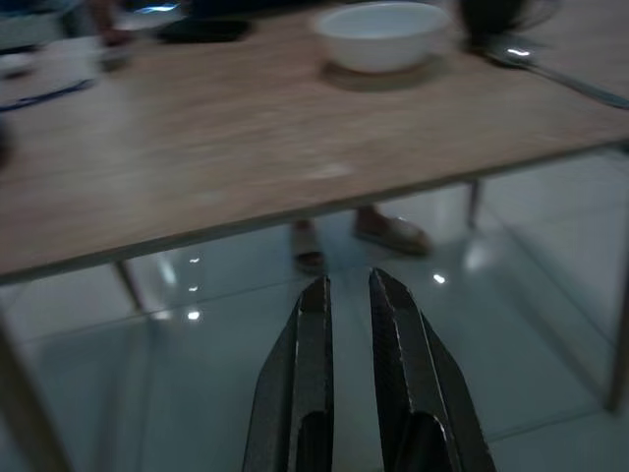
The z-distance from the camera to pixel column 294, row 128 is 14.4 in.
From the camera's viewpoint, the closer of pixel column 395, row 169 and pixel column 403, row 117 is pixel column 395, row 169.
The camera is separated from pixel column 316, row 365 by 2.9 in.
